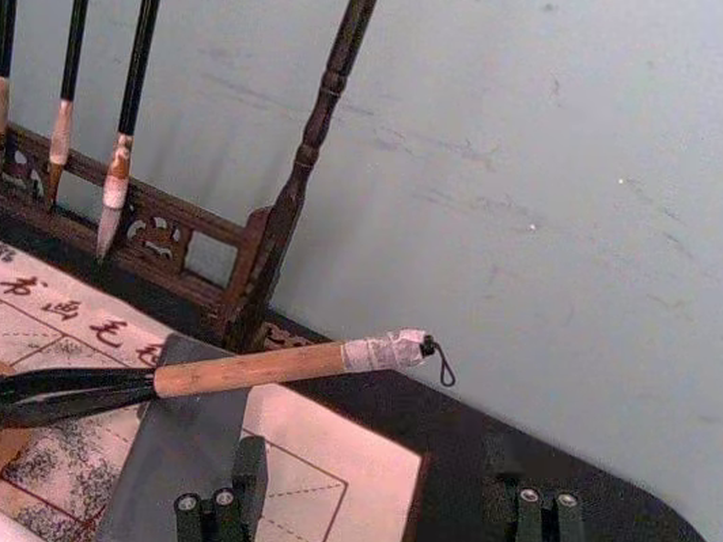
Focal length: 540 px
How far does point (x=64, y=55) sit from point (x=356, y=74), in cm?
25.1 cm
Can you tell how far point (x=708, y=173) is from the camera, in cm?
34.8 cm
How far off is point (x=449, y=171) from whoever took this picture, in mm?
390 mm
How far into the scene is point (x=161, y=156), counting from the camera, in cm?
44.7 cm
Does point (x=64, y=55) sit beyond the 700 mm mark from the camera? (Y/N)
N
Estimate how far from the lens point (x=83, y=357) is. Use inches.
12.8 in
